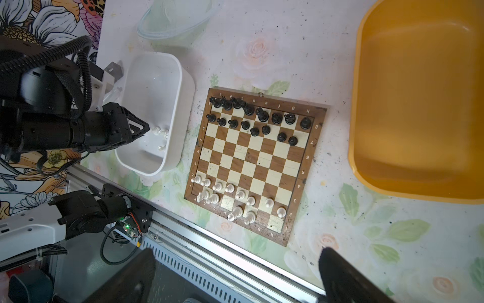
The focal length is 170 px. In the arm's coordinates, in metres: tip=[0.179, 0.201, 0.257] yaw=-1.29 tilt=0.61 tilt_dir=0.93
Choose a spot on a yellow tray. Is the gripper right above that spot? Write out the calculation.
Yellow tray: pixel (418, 105)
Spot straight below the gripper: (284, 190)
Error right in the image ~ 0.192 m
Error up in the image ~ 0.129 m
Image right, in the arm's axes = (cos(yaw), sin(yaw)) = (cos(-1.29), sin(-1.29)) = (0.277, -0.961)
Image up, in the arm's axes = (-sin(yaw), cos(yaw)) = (0.961, 0.277)
Move = error right * image right + error up * image up = 0.192 * (0.277, -0.961) + 0.129 * (0.961, 0.277) = (0.177, -0.149) m
Target = tip + move = (0.179, 0.201) + (0.177, -0.149) = (0.356, 0.052) m
Distance to move = sqrt(0.177**2 + (-0.149)**2) = 0.231 m
Lined up (within 0.02 m)? 0.231 >= 0.02, so no
